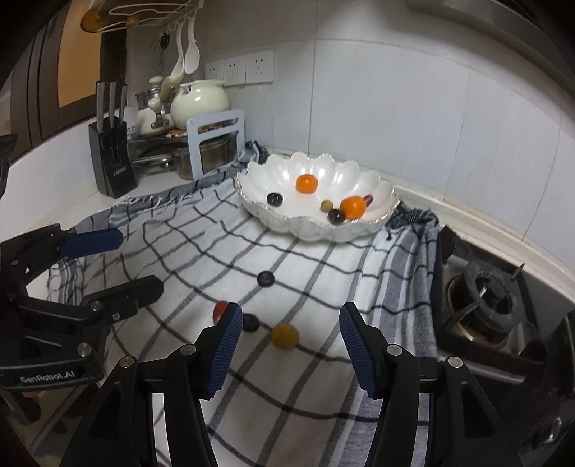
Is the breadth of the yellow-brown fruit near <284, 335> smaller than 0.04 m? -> Yep
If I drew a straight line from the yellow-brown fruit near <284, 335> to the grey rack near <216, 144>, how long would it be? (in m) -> 0.480
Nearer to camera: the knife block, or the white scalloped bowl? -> white scalloped bowl
